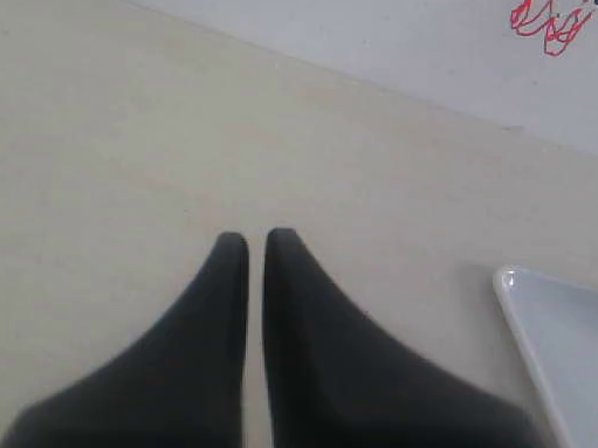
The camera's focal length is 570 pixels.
Input: Left or right: where is the tray at pixel (x=569, y=358) relative to the jaws?
Options: left | right
Output: right
Input: From the fingertips, how far forward (along the gripper axis) is the tray at pixel (x=569, y=358)?
Options: 22.9 cm | 14.3 cm
Output: 22.9 cm
Input: Going by the picture from the wrist, should the gripper shift up or shift down to point at the tray at pixel (x=569, y=358)?
Options: down | up
Output: down
